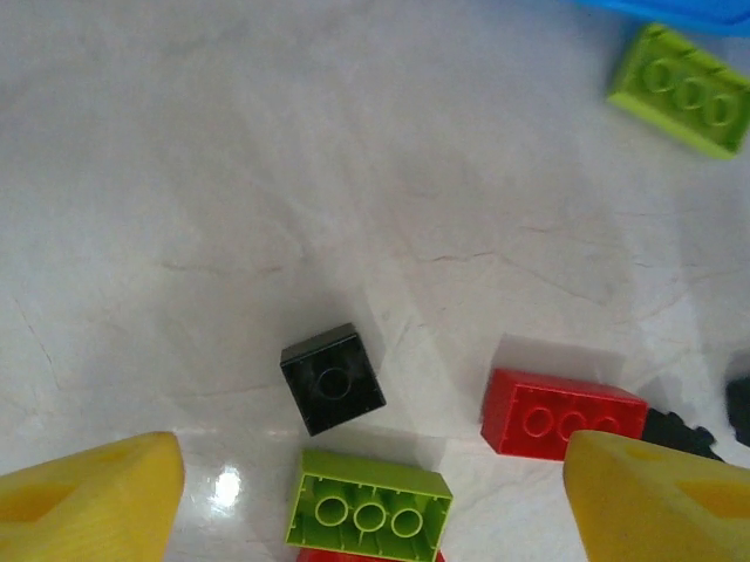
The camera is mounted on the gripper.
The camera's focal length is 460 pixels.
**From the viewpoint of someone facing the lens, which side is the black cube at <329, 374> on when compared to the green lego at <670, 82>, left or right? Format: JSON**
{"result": "right"}

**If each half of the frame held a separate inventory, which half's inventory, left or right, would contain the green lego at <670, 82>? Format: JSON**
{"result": "right"}

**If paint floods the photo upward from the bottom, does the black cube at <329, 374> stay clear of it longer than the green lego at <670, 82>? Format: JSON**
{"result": "no"}

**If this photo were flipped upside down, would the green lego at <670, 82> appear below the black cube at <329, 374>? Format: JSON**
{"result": "yes"}

